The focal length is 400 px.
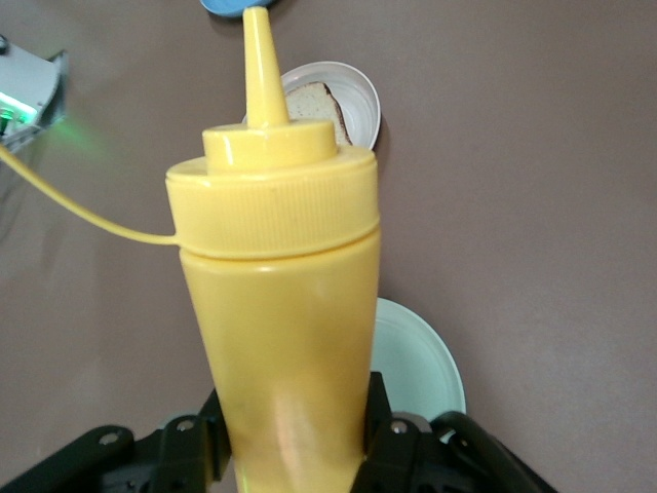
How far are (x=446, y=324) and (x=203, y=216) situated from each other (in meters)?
0.332

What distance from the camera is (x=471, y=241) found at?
1.300 feet

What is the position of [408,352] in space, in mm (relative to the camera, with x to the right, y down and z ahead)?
(74, 101, 381)

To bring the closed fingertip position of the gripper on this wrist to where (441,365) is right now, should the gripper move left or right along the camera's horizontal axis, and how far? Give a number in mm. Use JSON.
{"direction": "right", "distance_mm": 112}

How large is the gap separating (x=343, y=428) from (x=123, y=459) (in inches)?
2.43

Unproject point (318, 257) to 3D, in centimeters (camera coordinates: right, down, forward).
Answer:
(-0.3, 0.2, 9.6)

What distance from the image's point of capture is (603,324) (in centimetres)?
33.3

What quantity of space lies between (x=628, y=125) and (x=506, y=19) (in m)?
0.189

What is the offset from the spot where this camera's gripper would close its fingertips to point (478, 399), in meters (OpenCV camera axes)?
(0.143, 0.075, 0.190)

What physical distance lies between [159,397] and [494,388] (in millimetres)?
387

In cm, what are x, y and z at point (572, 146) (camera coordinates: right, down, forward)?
(23.6, -10.0, 38.5)

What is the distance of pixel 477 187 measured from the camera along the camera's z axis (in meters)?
0.410

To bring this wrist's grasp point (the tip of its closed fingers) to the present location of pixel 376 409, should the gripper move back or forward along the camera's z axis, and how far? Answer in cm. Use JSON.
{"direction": "back", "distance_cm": 3.7}

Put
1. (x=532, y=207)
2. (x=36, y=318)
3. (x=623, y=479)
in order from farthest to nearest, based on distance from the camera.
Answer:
1. (x=36, y=318)
2. (x=532, y=207)
3. (x=623, y=479)

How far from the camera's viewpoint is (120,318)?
0.552m

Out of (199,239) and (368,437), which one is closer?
(199,239)

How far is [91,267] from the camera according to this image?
0.607 m

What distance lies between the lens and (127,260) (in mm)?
580

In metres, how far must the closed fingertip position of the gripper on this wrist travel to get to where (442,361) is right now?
0.228

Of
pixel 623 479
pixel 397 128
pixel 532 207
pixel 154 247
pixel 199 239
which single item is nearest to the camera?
pixel 199 239

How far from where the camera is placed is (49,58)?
2.832 feet

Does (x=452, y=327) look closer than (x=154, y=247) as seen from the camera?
Yes

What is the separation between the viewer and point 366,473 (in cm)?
8.9

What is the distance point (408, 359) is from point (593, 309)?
0.167 metres

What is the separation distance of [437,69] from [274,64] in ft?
1.412

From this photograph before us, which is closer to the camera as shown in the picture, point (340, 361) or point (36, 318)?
point (340, 361)

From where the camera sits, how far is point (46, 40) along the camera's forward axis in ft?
2.923
